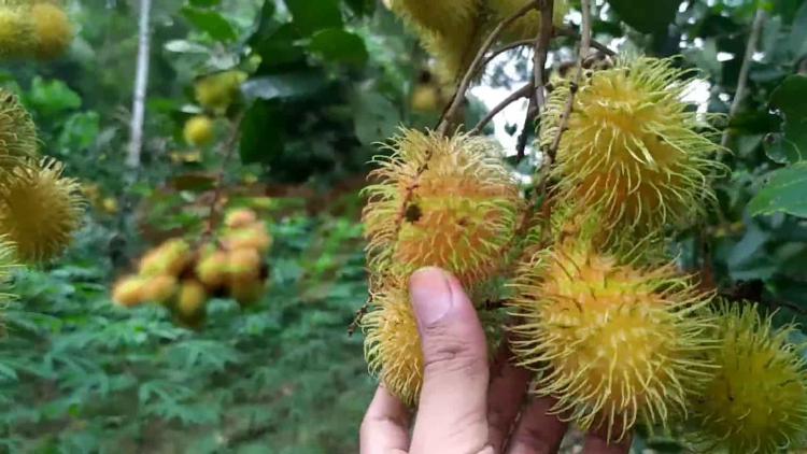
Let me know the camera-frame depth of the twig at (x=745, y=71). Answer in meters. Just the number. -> 0.563
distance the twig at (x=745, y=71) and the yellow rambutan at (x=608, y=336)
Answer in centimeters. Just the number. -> 21.5
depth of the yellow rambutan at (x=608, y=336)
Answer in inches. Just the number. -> 15.4
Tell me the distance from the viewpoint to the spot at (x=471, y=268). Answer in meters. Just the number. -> 0.409
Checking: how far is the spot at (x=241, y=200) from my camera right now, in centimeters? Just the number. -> 66.1
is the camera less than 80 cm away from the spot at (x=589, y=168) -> yes
